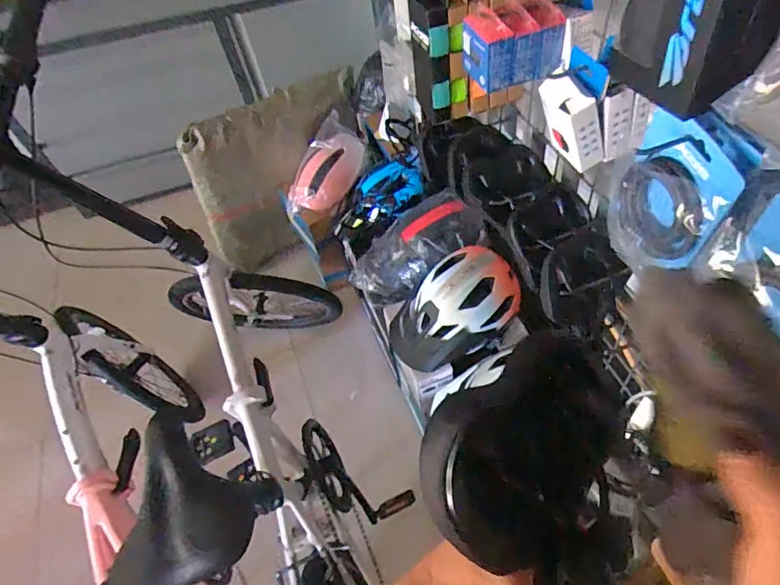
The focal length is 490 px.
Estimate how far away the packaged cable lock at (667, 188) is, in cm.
53.3
